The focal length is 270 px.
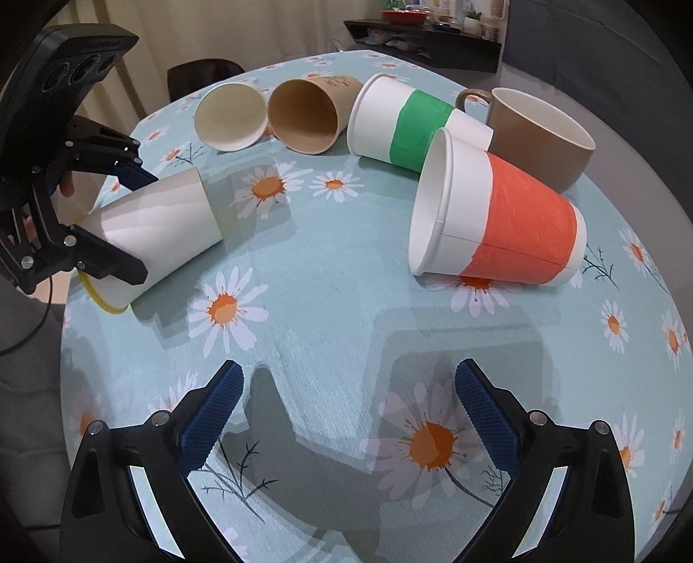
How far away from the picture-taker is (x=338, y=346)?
0.423ft

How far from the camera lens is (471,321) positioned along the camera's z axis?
13.0cm

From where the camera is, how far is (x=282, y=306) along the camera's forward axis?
14.1cm

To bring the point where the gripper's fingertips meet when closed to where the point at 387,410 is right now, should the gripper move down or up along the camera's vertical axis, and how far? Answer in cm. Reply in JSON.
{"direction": "down", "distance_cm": 2.0}

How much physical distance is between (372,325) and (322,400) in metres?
0.04

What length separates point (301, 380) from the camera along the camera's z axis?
0.399 ft

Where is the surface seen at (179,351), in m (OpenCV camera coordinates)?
(-0.097, 0.037, 0.131)

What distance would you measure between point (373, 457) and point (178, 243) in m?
0.15

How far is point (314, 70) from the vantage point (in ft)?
1.20

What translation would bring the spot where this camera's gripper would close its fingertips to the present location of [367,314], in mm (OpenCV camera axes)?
(10, -23, 7)

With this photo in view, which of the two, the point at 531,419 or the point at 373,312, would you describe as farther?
the point at 373,312

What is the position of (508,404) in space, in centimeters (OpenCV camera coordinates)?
(5.6, 4.0, 7.3)

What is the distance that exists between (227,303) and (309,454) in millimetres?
94

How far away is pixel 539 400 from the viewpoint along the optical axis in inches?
4.12

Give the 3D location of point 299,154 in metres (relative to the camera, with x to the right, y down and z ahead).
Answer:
(-0.041, -0.117, 0.211)

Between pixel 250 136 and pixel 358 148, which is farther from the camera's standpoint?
pixel 250 136

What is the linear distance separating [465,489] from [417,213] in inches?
6.21

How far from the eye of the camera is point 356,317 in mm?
136

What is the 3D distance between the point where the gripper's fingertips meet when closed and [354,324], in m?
0.02

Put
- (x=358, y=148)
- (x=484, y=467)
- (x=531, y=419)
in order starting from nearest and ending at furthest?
1. (x=531, y=419)
2. (x=484, y=467)
3. (x=358, y=148)

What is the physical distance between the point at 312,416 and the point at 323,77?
0.25m

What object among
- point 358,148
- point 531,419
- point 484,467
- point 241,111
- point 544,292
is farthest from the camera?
point 241,111

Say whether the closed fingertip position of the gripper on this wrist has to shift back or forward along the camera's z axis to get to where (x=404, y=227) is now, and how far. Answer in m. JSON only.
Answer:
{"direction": "forward", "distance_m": 0.034}

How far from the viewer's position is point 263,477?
98mm

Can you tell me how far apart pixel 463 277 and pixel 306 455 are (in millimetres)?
125

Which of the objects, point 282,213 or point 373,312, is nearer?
point 373,312

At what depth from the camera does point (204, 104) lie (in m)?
0.18
